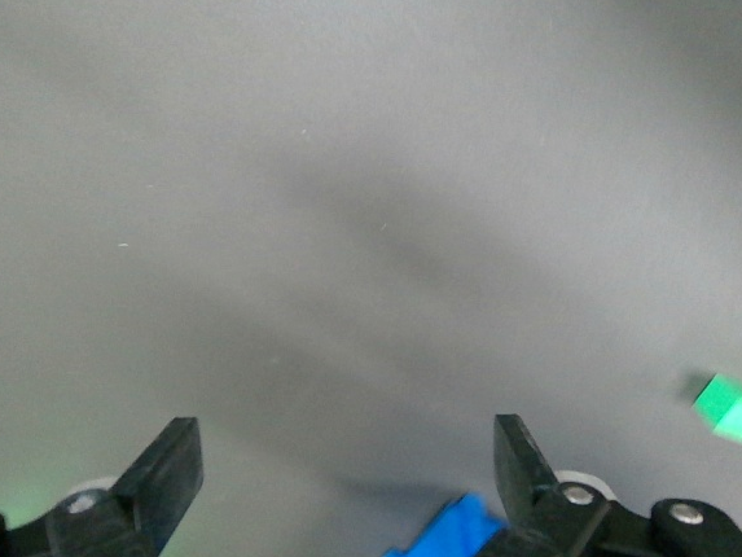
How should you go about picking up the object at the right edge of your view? Move right until it is fully in view, then line up your fingers with two opposite sides and close them gently.
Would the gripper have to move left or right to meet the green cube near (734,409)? right
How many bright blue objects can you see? You can see one bright blue object, partly cut off by the bottom edge.
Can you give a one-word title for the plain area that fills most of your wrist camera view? Surface
